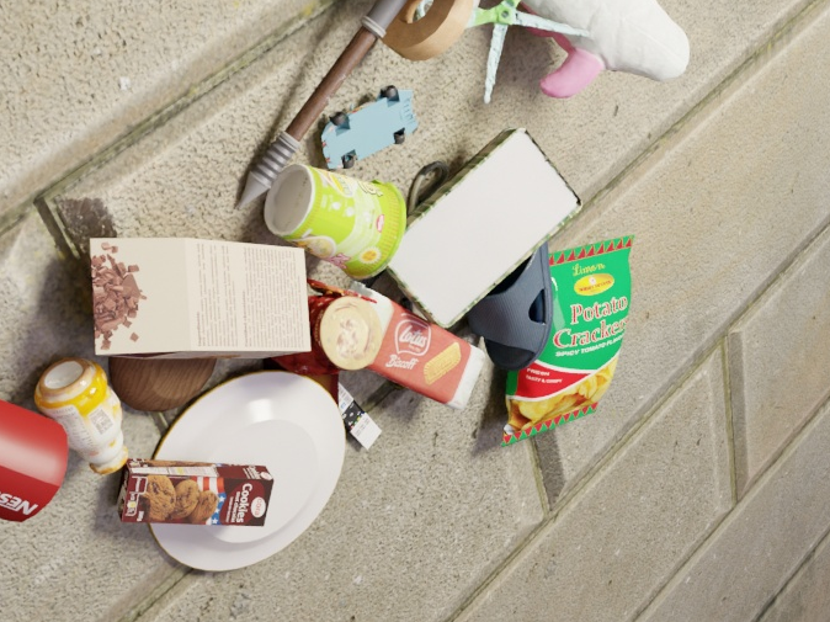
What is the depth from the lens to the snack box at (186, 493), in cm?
108.1
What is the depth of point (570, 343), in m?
1.374
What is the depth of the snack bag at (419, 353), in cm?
122.3
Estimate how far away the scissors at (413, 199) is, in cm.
120.0
